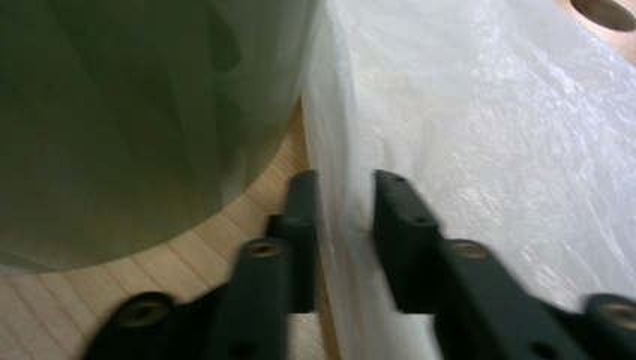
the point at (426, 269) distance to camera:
76mm
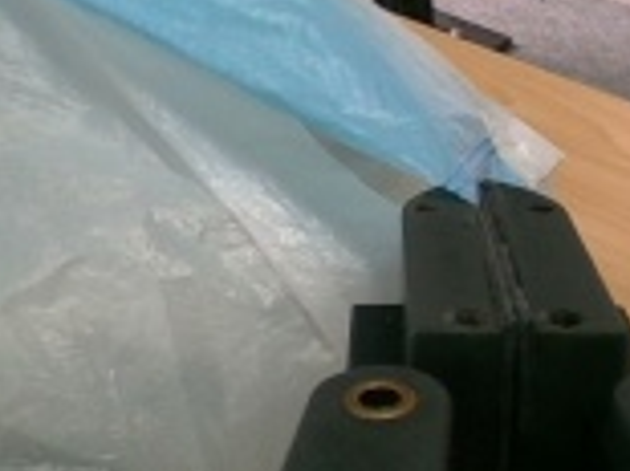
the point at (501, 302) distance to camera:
84mm
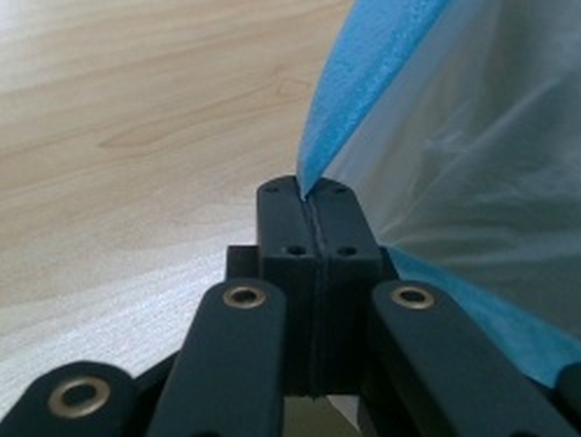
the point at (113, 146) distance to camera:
257mm
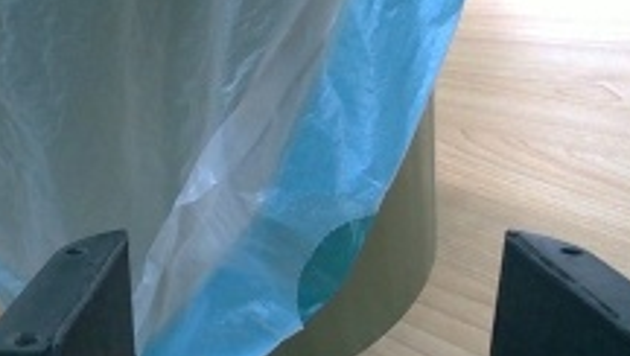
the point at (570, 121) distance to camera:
317mm
